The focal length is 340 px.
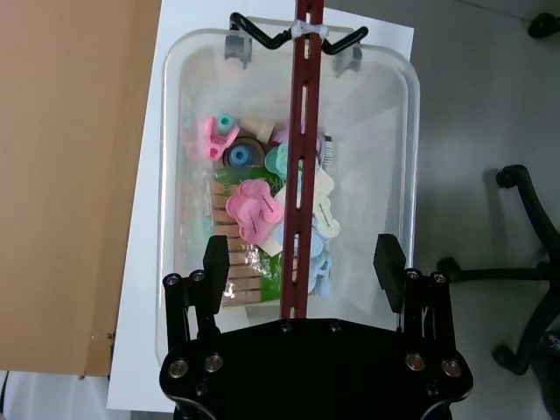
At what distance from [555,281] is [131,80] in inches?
47.60

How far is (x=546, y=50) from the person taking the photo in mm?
1102

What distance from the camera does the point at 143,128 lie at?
15.88 inches

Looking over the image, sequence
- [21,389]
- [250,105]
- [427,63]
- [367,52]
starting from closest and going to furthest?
[367,52] < [250,105] < [21,389] < [427,63]

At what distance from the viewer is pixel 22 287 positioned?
0.40 meters

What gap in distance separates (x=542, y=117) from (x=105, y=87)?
1.30 metres

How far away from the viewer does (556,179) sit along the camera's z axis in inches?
45.20

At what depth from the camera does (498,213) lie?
1121 mm

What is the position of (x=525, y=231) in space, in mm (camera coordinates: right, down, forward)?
(830, 70, 1142)

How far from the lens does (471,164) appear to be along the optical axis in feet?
3.59

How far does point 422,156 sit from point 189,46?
95.6cm

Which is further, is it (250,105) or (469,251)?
(469,251)

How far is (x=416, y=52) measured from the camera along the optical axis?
3.401 ft

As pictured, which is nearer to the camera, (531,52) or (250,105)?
(250,105)

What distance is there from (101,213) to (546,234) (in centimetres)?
116.7

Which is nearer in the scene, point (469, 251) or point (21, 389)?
point (21, 389)

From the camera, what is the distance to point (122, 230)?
42.2cm

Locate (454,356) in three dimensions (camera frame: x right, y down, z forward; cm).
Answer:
(5.7, 4.8, 11.1)

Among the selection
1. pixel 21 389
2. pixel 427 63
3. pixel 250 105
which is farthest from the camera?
pixel 427 63

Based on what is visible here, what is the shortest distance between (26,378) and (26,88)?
44.1cm

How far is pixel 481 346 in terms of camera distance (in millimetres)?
1152

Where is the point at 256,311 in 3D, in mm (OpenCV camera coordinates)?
(-24, 113, 386)

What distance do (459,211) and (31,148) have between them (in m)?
1.12
